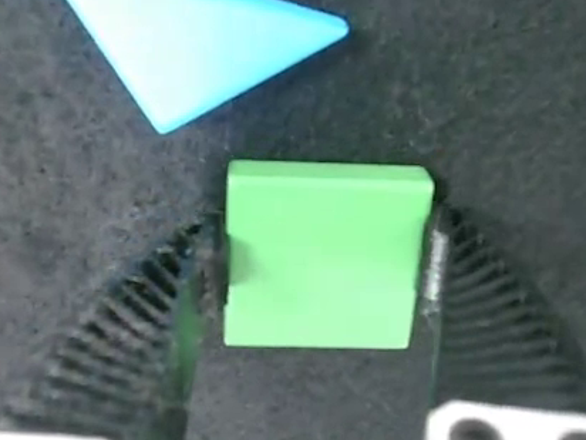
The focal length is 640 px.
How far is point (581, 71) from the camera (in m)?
0.109
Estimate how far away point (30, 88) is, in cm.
10.9
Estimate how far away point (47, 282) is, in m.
0.124
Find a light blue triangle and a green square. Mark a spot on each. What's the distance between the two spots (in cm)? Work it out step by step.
Light blue triangle: pixel (185, 33), depth ≈ 9.7 cm
Green square: pixel (326, 275), depth ≈ 11.4 cm
Difference across the image ≈ 4.5 cm
Depth difference = 11.4 - 9.7 = 1.7 cm
Distance = √(difference across the image² + depth difference²) = √(4.5² + 1.7²) = 4.8 cm
